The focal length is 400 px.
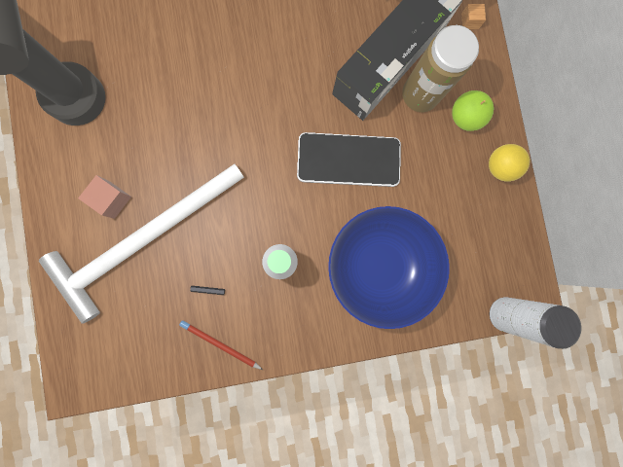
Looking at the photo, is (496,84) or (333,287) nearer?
(333,287)

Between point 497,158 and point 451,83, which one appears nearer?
point 451,83

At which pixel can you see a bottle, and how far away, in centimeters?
(279, 262), 50.1 centimeters

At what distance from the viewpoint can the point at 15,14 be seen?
1.407 feet

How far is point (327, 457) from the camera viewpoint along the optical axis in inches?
58.70

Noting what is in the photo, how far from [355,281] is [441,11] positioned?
1.358 ft

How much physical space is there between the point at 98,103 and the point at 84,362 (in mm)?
385

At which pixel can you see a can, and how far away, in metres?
[536, 321], 0.496 metres

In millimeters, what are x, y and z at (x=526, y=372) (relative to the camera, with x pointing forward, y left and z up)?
(1554, -842, -544)

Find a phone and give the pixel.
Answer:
(348, 160)

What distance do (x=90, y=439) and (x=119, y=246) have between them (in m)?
1.266

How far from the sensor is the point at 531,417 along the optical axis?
154.1cm

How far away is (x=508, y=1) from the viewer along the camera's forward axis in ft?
3.507

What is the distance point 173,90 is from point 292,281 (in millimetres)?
351

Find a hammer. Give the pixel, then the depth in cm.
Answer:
(128, 246), 57.3 cm

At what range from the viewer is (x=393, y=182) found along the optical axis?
618 millimetres

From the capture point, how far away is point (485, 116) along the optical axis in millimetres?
590

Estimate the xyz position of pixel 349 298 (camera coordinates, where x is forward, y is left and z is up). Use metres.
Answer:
(0.584, -0.057, -0.095)

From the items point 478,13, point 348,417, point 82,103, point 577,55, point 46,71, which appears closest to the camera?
point 46,71

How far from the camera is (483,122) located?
59.5cm

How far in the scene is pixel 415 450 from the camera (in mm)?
1509
